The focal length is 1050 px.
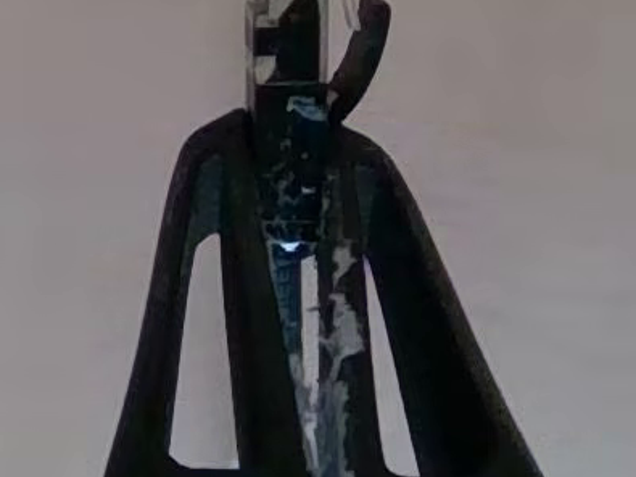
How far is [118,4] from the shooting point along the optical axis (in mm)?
157

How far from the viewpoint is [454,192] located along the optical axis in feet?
0.55

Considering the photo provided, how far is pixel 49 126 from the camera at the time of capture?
0.17 metres

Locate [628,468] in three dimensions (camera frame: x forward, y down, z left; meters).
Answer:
(0.183, 0.038, -0.051)

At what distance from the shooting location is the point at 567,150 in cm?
16.3

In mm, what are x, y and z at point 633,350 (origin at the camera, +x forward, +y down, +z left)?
(175, 18, -50)

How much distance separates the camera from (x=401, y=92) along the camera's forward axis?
160mm

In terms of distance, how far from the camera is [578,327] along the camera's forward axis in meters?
0.17

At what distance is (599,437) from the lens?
18.1cm

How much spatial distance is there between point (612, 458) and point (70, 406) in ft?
0.31

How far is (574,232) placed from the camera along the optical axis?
0.550 ft

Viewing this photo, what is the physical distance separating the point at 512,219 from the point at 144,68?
0.203ft

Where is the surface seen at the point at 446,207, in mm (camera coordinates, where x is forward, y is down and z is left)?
(167, -5, -20)

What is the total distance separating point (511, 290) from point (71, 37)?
0.263 ft

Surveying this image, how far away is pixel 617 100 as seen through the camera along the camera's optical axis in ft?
0.52
